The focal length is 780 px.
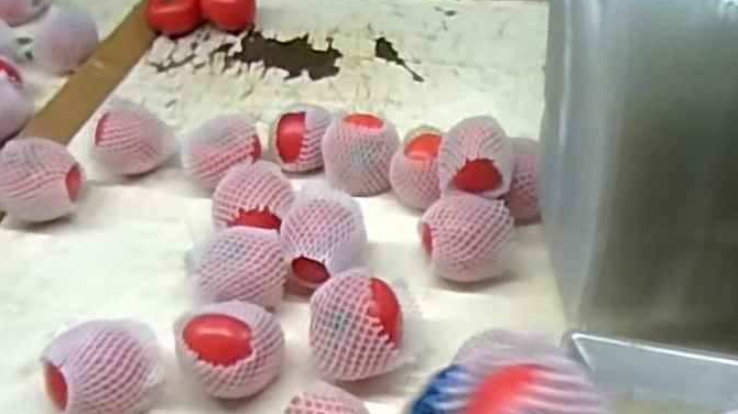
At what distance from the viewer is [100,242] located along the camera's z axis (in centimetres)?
84.4

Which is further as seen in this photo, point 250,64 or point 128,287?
point 250,64

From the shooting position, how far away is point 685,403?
51.6cm

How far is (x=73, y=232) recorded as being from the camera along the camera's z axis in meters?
0.863

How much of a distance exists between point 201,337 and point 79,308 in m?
0.196

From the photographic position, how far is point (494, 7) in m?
1.115

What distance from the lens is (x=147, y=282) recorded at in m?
0.799

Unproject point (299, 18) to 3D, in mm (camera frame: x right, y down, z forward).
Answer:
(-101, -275, 1133)

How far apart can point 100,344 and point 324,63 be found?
52.0 centimetres

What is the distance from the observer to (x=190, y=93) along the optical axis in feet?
3.385

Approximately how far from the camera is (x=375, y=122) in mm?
840

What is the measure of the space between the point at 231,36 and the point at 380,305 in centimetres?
60.5

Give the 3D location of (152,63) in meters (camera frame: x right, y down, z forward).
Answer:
(-0.298, -0.199, 1.091)

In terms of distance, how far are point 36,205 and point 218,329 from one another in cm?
30.4

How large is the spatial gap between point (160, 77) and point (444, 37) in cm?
39.0

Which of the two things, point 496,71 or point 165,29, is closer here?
point 496,71

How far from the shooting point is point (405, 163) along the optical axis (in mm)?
804

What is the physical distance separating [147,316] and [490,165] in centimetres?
36.0

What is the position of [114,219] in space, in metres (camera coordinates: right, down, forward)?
(-0.274, 0.013, 0.863)

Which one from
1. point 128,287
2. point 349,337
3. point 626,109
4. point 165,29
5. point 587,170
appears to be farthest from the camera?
point 165,29

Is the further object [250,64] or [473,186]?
[250,64]

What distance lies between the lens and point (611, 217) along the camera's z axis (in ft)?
1.834

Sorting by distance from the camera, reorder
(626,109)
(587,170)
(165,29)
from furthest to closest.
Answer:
(165,29)
(587,170)
(626,109)
